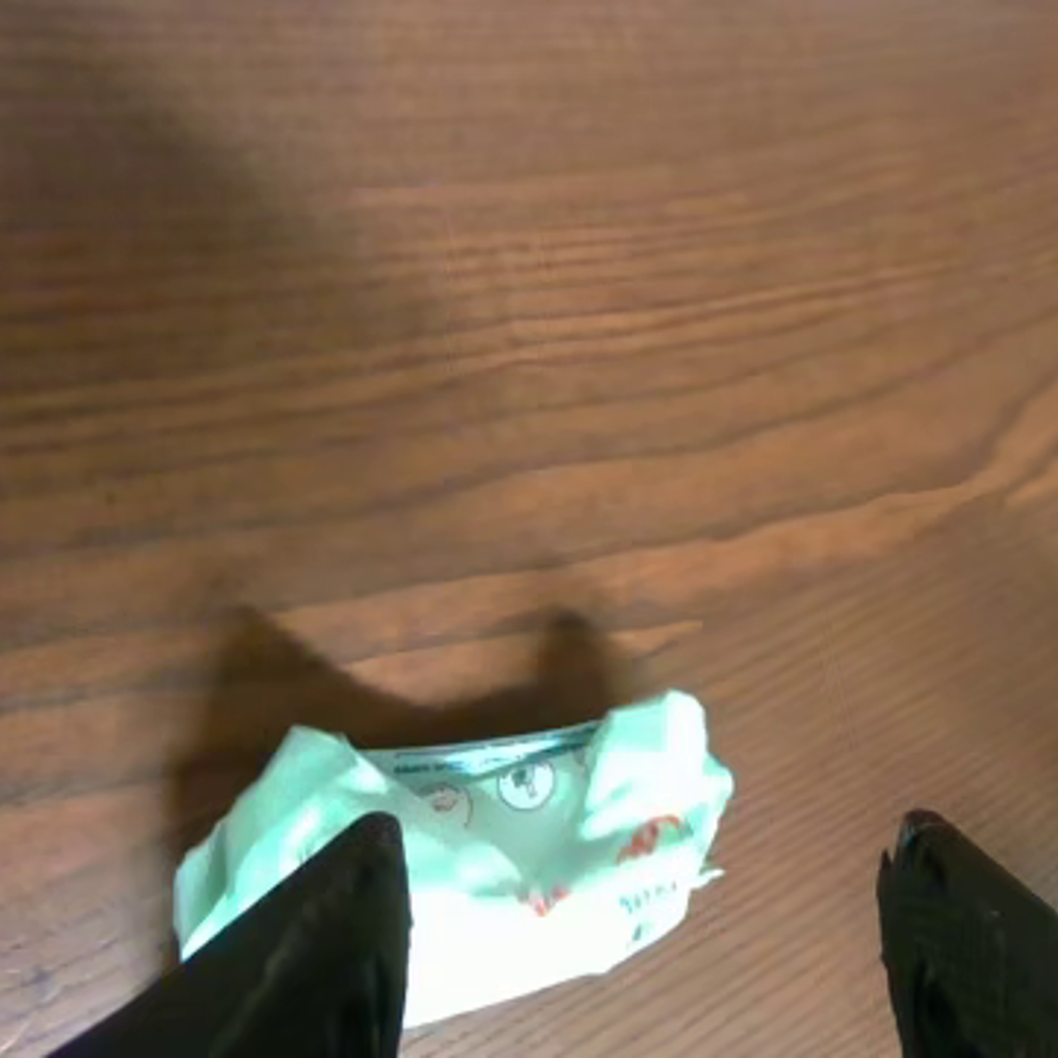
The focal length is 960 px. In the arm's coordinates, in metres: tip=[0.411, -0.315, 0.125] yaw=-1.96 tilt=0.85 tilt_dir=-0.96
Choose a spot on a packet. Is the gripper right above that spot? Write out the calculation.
Packet: pixel (459, 853)
Spot straight below the gripper: (314, 803)
Gap right in the image ≈ 0.015 m
Gap up in the image ≈ -0.007 m
Image right, in the arm's axes = (cos(yaw), sin(yaw)) = (cos(-1.96), sin(-1.96)) = (-0.379, -0.925)
Image up, in the arm's axes = (-sin(yaw), cos(yaw)) = (0.925, -0.379)
Move = gap right × image right + gap up × image up = 0.015 × (-0.379, -0.925) + (-0.007) × (0.925, -0.379) = (-0.012, -0.011) m
Goal = tip + move = (0.411, -0.315) + (-0.012, -0.011) = (0.399, -0.326) m
Distance to move = √((-0.012)² + (-0.011)²) = 0.016 m
Lined up (within 0.02 m)? 0.016 < 0.02, so yes
